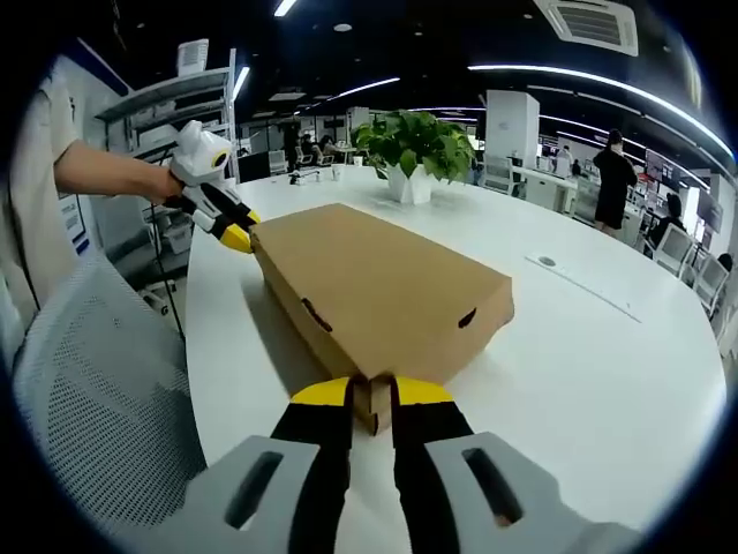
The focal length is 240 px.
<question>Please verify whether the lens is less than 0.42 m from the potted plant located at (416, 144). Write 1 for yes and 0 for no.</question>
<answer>0</answer>
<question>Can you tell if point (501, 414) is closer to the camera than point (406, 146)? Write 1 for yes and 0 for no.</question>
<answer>1</answer>
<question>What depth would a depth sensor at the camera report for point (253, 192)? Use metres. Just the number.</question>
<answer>1.051</answer>
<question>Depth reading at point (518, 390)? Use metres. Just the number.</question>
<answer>0.182</answer>
